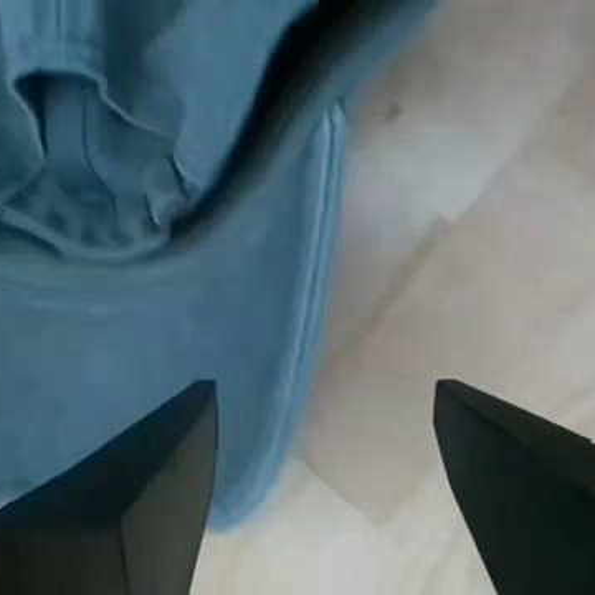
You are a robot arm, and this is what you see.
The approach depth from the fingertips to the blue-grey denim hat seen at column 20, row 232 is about 60 mm.
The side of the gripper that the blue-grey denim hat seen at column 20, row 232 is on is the left.
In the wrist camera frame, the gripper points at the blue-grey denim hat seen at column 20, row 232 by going up.
